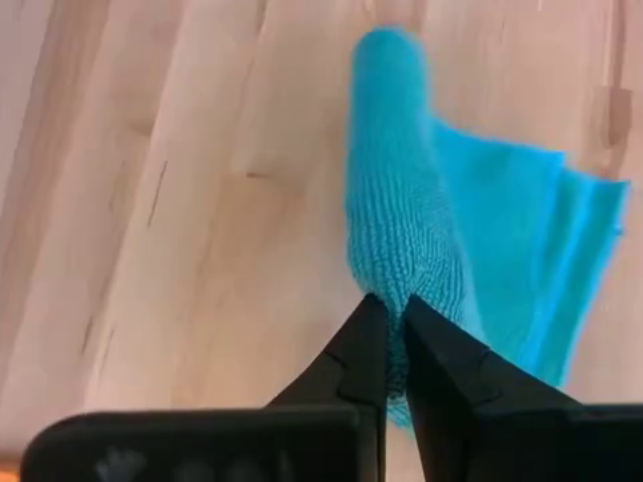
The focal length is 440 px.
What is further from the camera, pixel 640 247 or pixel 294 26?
pixel 294 26

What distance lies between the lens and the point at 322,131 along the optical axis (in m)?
0.227

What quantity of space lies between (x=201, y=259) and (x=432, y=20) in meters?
0.174

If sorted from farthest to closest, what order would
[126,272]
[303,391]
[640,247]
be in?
[126,272] → [640,247] → [303,391]

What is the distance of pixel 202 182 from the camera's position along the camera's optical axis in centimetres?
23.3

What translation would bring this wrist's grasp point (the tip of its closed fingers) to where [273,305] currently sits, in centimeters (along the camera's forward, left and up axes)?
(11.0, 4.3, -1.3)

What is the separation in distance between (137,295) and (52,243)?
55 mm

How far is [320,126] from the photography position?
228 millimetres

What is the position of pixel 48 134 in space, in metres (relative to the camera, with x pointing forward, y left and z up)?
(0.250, 0.147, 0.058)

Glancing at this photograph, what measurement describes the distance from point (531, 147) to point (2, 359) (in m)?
0.287

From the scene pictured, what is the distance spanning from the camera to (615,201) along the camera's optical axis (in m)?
0.199

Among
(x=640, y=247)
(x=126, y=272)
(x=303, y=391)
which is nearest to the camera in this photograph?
(x=303, y=391)

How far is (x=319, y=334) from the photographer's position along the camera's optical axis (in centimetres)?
21.3

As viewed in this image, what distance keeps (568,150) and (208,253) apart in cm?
18.8

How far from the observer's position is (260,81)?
0.776ft

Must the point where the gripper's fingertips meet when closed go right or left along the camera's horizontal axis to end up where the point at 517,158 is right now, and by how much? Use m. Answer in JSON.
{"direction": "right", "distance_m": 0.075}

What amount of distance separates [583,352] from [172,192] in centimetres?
21.8

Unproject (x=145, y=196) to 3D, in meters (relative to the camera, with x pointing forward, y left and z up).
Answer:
(0.237, 0.091, 0.023)

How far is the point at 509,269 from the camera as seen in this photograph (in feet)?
0.647

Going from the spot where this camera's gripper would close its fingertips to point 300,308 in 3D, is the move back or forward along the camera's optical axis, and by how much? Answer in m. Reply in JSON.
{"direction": "forward", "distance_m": 0.108}

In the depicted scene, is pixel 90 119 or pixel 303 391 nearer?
pixel 303 391

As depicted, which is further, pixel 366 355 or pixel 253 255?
pixel 253 255

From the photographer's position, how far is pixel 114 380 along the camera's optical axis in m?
0.225

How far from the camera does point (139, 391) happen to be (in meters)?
0.222

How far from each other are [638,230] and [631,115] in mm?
59

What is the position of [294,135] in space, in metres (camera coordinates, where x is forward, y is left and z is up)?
(0.229, 0.014, 0.055)

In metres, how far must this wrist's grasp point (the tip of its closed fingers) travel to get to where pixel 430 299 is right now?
0.008
